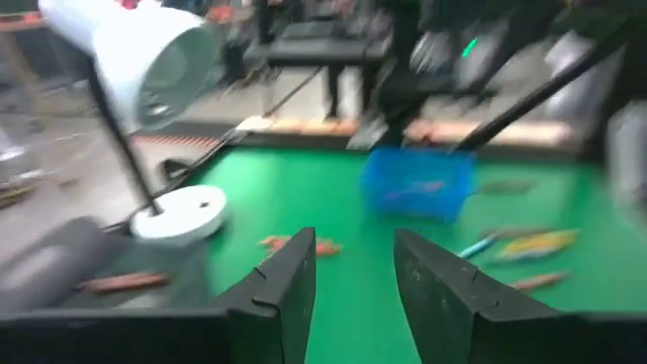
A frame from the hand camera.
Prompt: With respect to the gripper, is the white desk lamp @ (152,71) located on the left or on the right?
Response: Left, no doubt.

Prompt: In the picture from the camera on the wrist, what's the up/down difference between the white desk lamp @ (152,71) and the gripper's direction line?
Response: 5.2 cm up.

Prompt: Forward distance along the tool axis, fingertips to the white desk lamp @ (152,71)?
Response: Close to 21.3 cm.

